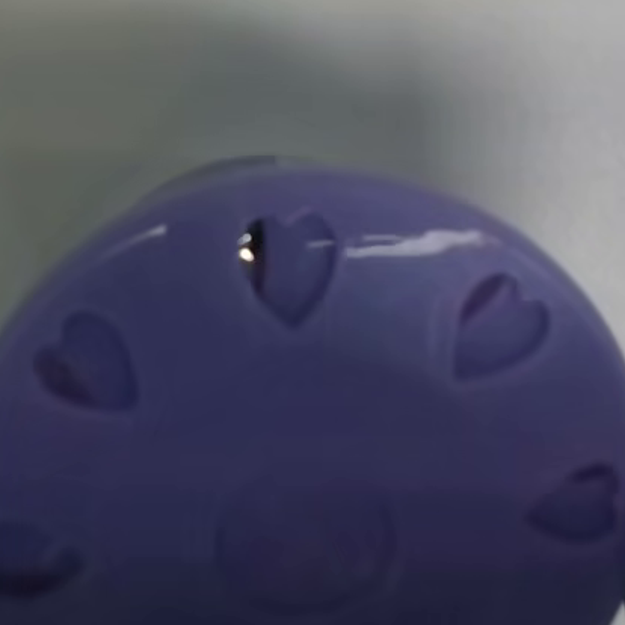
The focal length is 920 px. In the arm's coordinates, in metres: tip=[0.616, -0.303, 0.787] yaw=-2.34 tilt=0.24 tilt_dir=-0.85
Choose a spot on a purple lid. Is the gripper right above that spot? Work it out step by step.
Purple lid: pixel (302, 427)
Going straight down, the gripper lands at: (248, 505)
Gap right in the picture: about 0.002 m
Gap up in the picture: about 0.019 m
Picture right, in the arm's axes = (cos(yaw), sin(yaw)) = (cos(-2.34), sin(-2.34)) = (-0.696, -0.718)
Picture up, in the arm's axes = (-sin(yaw), cos(yaw)) = (0.718, -0.696)
Move = gap right * picture right + gap up * picture up = 0.002 * (-0.696, -0.718) + 0.019 * (0.718, -0.696) = (0.012, -0.015) m
Target = tip + move = (0.616, -0.303) + (0.012, -0.015) = (0.628, -0.318) m
Distance to move = sqrt(0.012^2 + (-0.015)^2) = 0.019 m
Lined up (within 0.02 m)? 0.019 < 0.02, so yes
